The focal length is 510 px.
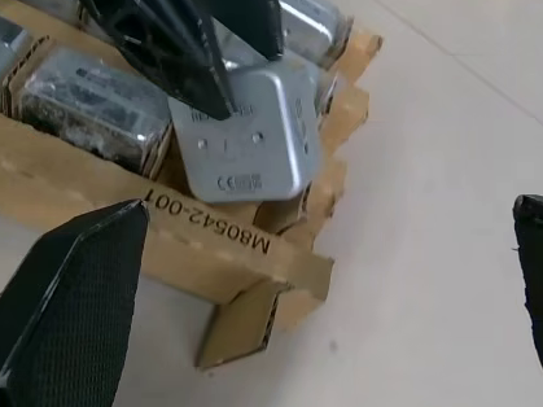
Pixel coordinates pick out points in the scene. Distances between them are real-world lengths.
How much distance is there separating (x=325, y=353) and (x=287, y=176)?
0.087 metres

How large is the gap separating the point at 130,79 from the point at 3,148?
45 millimetres

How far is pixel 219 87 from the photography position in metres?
0.142

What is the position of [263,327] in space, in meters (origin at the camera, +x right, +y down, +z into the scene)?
(-0.002, 0.037, 0.158)

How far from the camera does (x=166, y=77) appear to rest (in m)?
0.142

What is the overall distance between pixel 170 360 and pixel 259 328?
48 millimetres

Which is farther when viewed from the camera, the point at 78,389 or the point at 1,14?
the point at 1,14

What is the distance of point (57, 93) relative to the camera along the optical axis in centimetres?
15.8

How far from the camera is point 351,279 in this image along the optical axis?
0.761 ft

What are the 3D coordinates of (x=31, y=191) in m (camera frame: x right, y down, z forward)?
(-0.076, -0.004, 0.164)

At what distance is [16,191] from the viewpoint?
6.52 inches

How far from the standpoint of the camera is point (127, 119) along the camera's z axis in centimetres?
16.3

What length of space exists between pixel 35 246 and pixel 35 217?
11.3 centimetres

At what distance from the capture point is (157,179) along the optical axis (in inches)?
6.98

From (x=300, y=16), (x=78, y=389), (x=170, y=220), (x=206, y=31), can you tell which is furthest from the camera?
(x=300, y=16)

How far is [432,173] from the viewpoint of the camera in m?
0.287

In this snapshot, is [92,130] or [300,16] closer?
[92,130]

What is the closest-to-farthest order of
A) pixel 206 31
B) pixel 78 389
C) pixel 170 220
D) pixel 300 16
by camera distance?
pixel 78 389
pixel 206 31
pixel 170 220
pixel 300 16

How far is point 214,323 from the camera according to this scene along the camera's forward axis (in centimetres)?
19.7

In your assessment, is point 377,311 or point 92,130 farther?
point 377,311

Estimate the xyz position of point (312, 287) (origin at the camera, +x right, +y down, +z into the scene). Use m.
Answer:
(0.014, 0.028, 0.175)

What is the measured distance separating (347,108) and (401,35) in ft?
0.512

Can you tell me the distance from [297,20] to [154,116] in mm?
90
